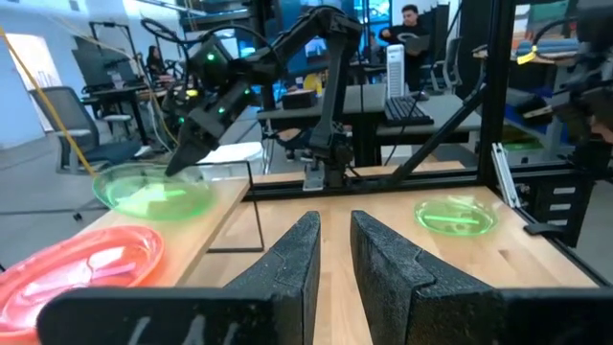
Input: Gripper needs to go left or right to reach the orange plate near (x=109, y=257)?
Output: Left.
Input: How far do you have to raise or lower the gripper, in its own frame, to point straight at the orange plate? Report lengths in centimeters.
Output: 15.1 cm down.
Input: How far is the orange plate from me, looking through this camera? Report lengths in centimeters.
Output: 34.9 cm.
